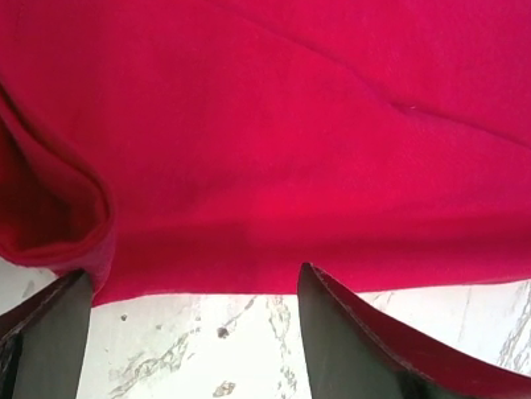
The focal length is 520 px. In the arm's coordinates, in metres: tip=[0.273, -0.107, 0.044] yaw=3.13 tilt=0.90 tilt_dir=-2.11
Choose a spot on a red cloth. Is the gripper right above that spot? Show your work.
Red cloth: pixel (221, 95)
Spot straight below the gripper: (144, 262)
Error right in the image ≈ 0.030 m
Error up in the image ≈ 0.056 m
Image right, in the arm's axes = (cos(yaw), sin(yaw)) = (cos(3.13), sin(3.13)) = (-1.000, 0.012)
Image up, in the arm's axes = (-sin(yaw), cos(yaw)) = (-0.012, -1.000)
Move = error right * image right + error up * image up = 0.030 * (-1.000, 0.012) + 0.056 * (-0.012, -1.000) = (-0.031, -0.056) m
Goal = tip + move = (0.273, -0.107) + (-0.031, -0.056) = (0.242, -0.163) m
Distance to move = sqrt((-0.031)^2 + (-0.056)^2) = 0.064 m
Lined up (within 0.02 m)? 0.064 >= 0.02, so no
